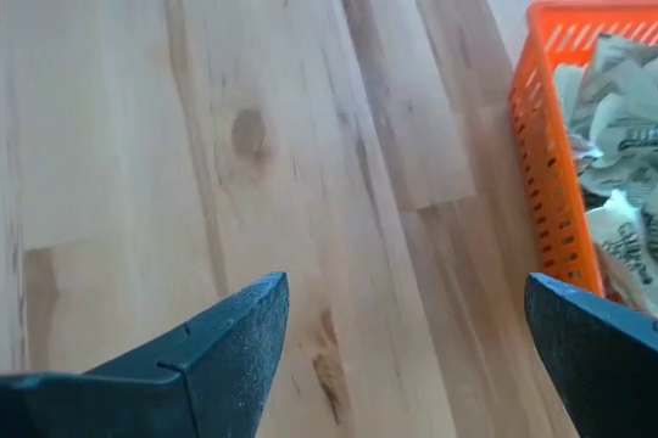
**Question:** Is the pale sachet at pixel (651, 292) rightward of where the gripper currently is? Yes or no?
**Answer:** yes

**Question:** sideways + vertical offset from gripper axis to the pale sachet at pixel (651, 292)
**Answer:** right 10.6 cm and down 3.1 cm

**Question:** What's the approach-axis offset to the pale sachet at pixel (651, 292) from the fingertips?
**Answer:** 4.8 cm

